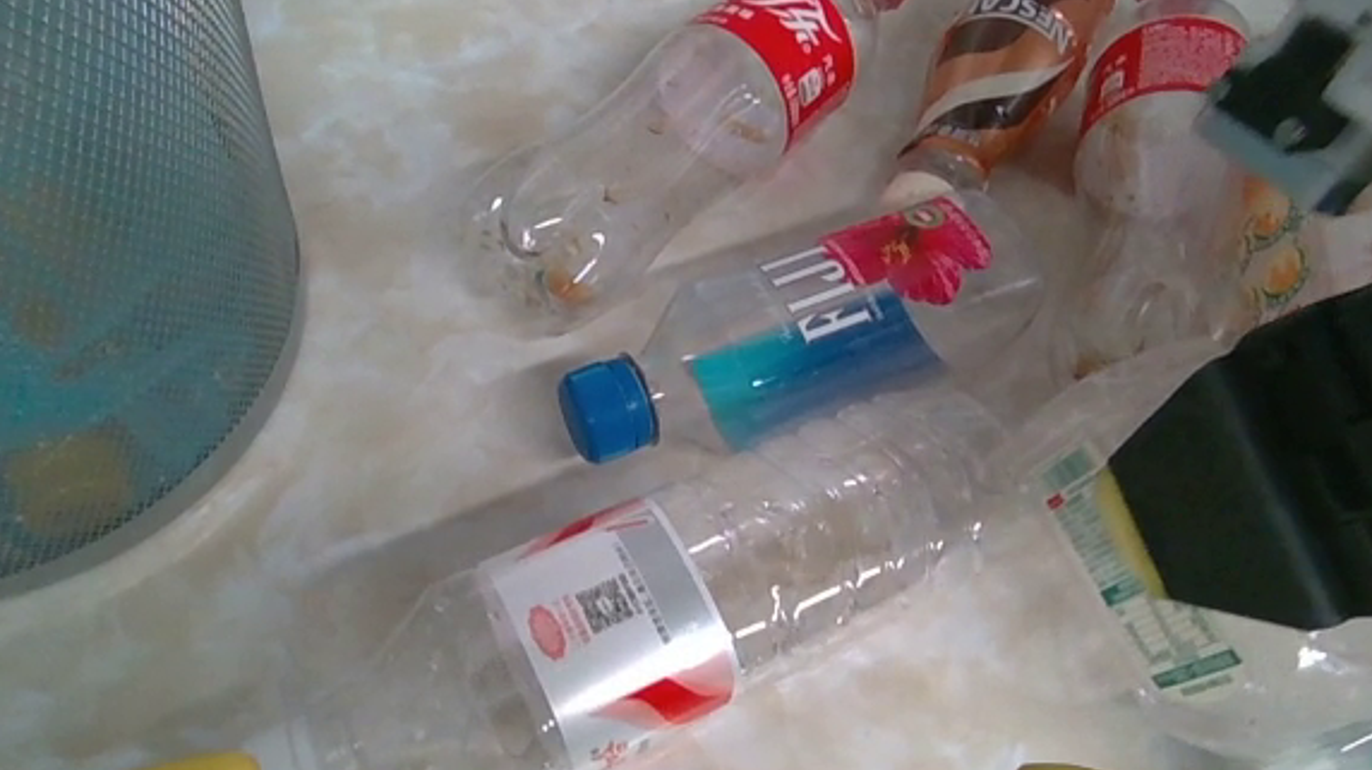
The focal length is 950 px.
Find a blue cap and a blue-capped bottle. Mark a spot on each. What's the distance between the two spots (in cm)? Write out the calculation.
Blue cap: at (605, 396), depth ≈ 28.7 cm
Blue-capped bottle: at (919, 293), depth ≈ 29.6 cm
Gap across the image ≈ 10.4 cm
Depth gap = 29.6 - 28.7 = 0.9 cm
Total distance = sqrt(gap across the image^2 + depth gap^2) = sqrt(10.4^2 + 0.9^2) = 10.4 cm
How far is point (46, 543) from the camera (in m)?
0.269
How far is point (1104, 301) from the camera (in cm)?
32.9
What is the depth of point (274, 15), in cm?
40.7
